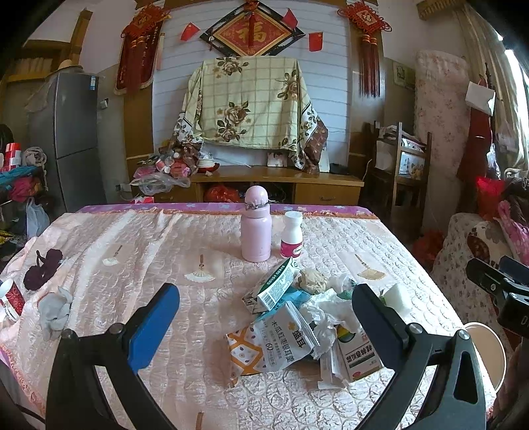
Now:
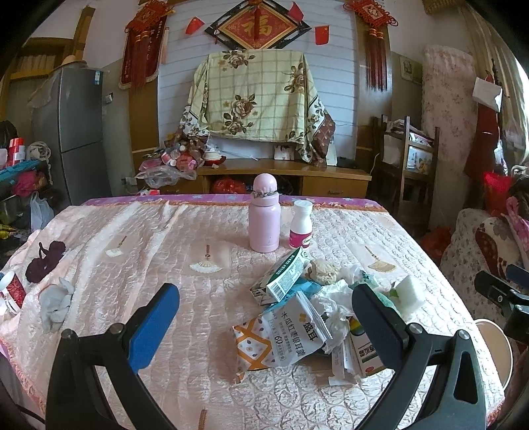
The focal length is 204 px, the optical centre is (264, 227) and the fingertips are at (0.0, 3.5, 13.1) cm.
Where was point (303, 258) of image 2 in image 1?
[293, 268]
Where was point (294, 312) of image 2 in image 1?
[284, 320]
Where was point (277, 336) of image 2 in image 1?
[268, 343]
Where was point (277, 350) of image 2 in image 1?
[268, 356]
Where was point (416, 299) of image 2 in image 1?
[403, 307]
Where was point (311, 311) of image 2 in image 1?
[300, 320]
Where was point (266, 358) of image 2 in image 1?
[258, 364]
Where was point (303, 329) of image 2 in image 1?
[292, 336]
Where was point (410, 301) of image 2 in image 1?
[398, 308]
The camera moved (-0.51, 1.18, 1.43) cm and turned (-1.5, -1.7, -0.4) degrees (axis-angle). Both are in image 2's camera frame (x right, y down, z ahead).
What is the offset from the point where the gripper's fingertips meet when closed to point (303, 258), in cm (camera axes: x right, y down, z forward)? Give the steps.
In image 1: (293, 268)
Lens distortion: small
Without the rotation = (293, 268) rotated by (1.5, 1.7, 0.4) degrees = (299, 263)
Shift in y = 263 - 258 = 5 px, too small to triangulate
Depth by eye ~ 35.9 cm
Right of the camera ~ 7.1 cm
Down from the camera ~ 5.6 cm
Offset = (right, down, depth) - fingertips = (7.1, 5.6, 35.9) - (0.0, 3.5, 13.1) = (7.1, 2.1, 22.8) cm
Between the fingers? no
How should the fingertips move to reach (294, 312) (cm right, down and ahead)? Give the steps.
In image 1: (284, 320)
Lens distortion: small
Without the rotation = (284, 320) rotated by (1.5, 1.7, 0.4) degrees = (289, 314)
Shift in x = 289 - 294 = -5 px, too small to triangulate
Depth by eye ~ 23.6 cm
Right of the camera ~ 3.8 cm
Down from the camera ~ 10.6 cm
Offset = (right, down, depth) - fingertips = (3.8, 10.6, 23.6) - (0.0, 3.5, 13.1) = (3.8, 7.1, 10.5) cm
Between the fingers? no
